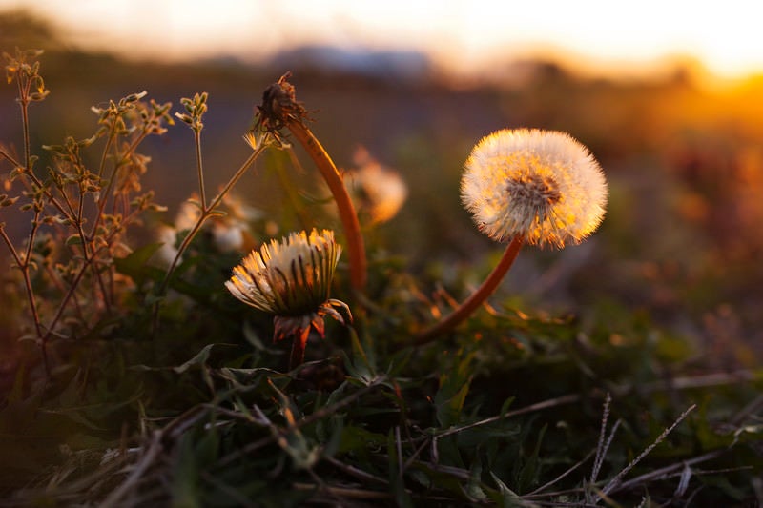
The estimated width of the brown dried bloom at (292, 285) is 2.8 cm.
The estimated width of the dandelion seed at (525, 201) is 3.3 cm.
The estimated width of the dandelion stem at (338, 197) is 0.4 cm.
